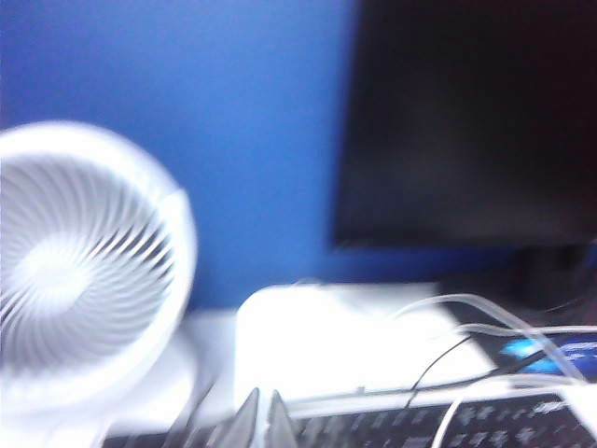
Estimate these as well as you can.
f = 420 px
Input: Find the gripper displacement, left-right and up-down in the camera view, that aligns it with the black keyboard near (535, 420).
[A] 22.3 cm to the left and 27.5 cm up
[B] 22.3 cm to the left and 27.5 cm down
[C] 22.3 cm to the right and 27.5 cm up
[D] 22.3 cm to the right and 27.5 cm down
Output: D
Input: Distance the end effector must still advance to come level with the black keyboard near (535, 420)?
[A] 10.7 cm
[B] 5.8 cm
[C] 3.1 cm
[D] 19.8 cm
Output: D
